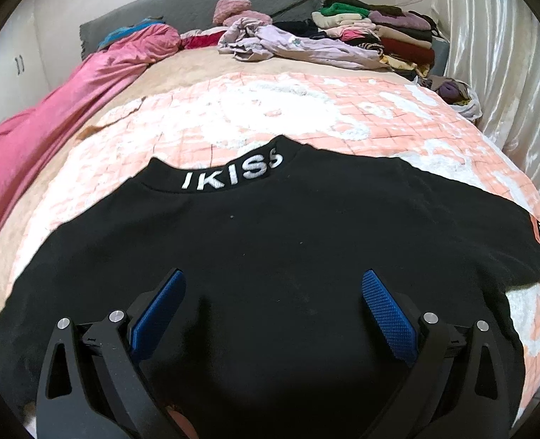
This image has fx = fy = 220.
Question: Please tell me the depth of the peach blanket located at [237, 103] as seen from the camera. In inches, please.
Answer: About 12.8 inches.

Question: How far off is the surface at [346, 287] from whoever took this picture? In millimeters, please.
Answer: About 130 millimeters.

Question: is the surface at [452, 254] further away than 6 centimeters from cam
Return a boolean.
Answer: True

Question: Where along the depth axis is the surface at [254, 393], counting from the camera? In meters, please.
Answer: About 0.090 meters.

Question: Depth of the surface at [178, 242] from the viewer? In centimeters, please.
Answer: About 14.8 centimeters.

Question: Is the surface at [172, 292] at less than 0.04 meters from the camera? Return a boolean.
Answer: False

